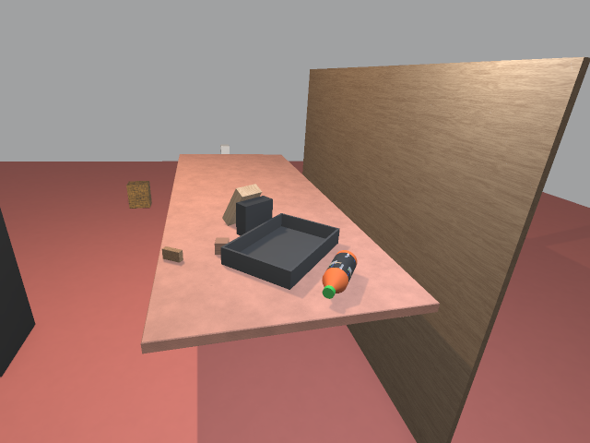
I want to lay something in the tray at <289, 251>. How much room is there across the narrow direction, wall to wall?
22cm

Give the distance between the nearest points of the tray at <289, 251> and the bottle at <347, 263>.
5cm

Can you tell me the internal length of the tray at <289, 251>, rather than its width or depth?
32cm

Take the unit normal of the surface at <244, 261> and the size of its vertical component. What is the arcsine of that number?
1°

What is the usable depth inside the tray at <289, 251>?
5cm

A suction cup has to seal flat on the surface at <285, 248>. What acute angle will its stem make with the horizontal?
90°

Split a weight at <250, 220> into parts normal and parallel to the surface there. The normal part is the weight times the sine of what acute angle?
0°

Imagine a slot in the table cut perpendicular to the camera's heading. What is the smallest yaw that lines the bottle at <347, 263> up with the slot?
68°

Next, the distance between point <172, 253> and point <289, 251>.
34cm

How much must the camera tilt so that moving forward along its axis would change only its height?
67°

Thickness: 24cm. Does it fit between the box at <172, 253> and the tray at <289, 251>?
no

